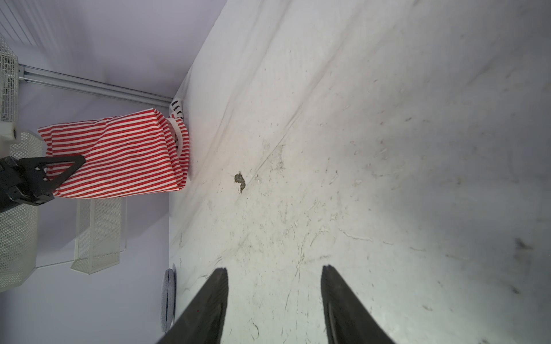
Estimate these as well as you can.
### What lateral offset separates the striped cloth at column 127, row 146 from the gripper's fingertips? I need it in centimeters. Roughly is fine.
About 30 centimeters left.

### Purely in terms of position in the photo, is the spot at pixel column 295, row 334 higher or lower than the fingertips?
The spot at pixel column 295, row 334 is lower in the photo.

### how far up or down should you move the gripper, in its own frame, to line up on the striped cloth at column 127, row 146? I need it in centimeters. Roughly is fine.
Move the gripper 6 centimeters down.

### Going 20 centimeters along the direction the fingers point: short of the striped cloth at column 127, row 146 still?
Yes.

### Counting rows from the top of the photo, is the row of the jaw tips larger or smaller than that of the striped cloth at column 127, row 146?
The row number is larger for the jaw tips.

